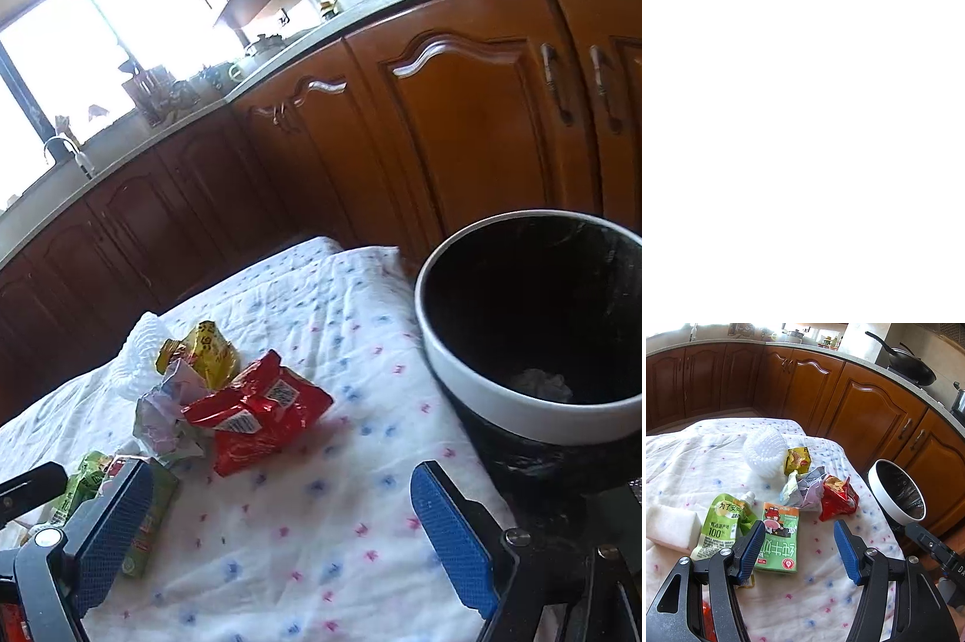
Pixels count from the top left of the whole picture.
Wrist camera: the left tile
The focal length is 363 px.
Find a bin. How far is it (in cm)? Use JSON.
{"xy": [554, 413], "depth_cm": 12.5}
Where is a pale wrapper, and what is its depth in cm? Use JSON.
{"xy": [168, 424], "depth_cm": 22.2}
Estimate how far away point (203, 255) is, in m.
1.49
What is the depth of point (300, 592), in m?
0.15
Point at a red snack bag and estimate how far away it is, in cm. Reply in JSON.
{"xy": [260, 418], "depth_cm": 20.2}
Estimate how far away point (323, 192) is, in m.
1.09
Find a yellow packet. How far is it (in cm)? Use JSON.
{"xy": [208, 351], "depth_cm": 27.9}
